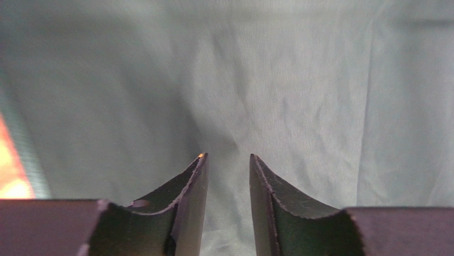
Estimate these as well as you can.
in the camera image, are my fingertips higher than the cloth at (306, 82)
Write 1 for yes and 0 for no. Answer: 0
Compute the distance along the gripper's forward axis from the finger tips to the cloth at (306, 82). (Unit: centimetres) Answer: 5.9
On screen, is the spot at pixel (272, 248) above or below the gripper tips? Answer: below
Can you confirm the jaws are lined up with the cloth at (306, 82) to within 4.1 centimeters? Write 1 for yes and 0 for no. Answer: 0
